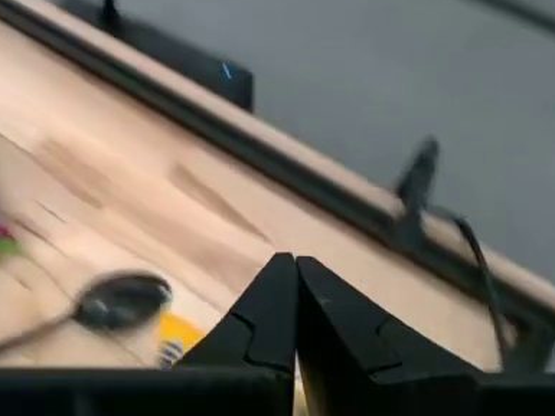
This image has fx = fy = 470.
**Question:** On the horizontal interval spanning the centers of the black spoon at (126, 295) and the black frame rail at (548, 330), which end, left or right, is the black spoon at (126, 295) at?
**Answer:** Left.

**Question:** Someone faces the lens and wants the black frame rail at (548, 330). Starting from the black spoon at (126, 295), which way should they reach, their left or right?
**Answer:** Left.

